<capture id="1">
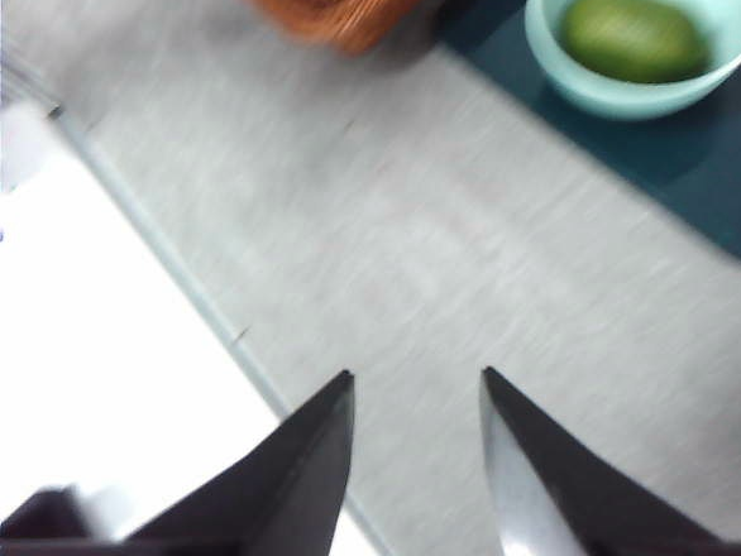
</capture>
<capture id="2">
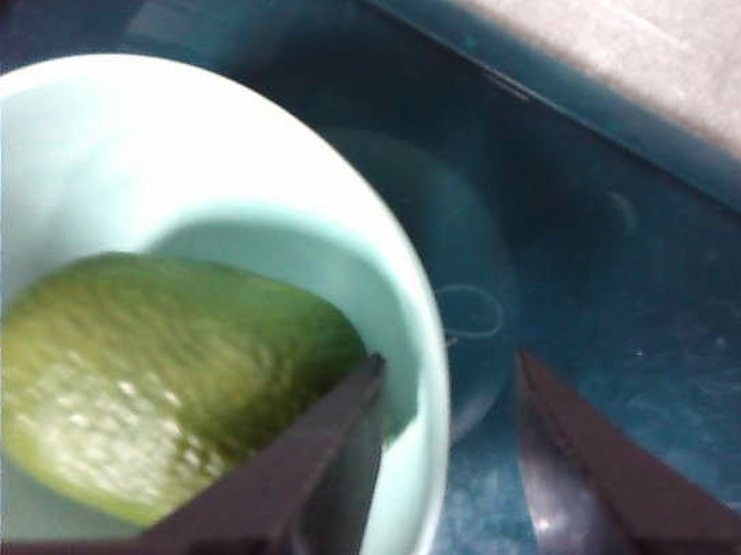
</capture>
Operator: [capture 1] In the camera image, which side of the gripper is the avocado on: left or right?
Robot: right
